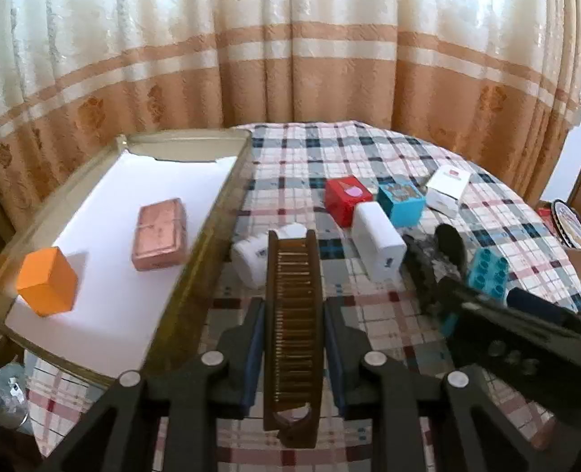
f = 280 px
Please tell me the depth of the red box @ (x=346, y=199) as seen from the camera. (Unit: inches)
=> Approx. 9.2 in.
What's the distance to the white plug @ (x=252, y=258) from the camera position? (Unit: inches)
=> Approx. 7.1 in.
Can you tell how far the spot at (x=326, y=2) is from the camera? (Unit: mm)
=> Approx. 336 mm.
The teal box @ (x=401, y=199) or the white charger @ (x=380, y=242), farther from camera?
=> The teal box.
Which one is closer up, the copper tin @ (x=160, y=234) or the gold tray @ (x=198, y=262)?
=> The gold tray.
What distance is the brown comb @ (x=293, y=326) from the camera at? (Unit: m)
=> Approx. 0.104 m.
